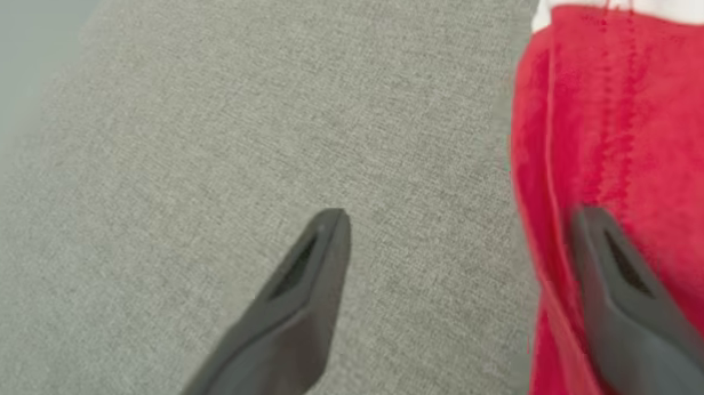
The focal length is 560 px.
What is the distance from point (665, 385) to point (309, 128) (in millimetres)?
176

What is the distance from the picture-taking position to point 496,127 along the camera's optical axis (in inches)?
6.80

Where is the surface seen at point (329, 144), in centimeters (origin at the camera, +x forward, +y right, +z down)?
(21.5, -0.8, -2.0)

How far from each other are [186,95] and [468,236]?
184 millimetres

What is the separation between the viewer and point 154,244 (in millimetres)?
258

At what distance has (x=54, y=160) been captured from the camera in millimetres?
358

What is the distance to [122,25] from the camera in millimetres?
387

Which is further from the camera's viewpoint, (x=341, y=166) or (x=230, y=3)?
(x=230, y=3)

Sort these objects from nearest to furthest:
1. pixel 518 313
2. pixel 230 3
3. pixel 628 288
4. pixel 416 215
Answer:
pixel 628 288 → pixel 518 313 → pixel 416 215 → pixel 230 3

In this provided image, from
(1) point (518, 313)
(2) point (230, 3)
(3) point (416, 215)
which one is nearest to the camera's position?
(1) point (518, 313)

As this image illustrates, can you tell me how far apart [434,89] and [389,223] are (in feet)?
0.166

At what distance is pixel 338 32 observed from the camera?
0.240 metres

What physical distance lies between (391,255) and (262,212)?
6.5 cm

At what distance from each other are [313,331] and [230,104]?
0.650 ft

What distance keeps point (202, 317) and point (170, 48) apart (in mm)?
171

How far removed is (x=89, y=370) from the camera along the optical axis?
0.255 m

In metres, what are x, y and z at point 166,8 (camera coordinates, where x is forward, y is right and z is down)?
(0.354, -0.111, -0.115)

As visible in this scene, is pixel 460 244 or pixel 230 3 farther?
pixel 230 3

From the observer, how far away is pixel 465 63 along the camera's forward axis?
19.2 cm

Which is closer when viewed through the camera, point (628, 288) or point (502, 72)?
point (628, 288)

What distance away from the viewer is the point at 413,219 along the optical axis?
178mm

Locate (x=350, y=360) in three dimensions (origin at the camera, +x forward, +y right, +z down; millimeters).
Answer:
(173, 0, 49)

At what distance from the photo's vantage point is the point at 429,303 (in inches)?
6.44
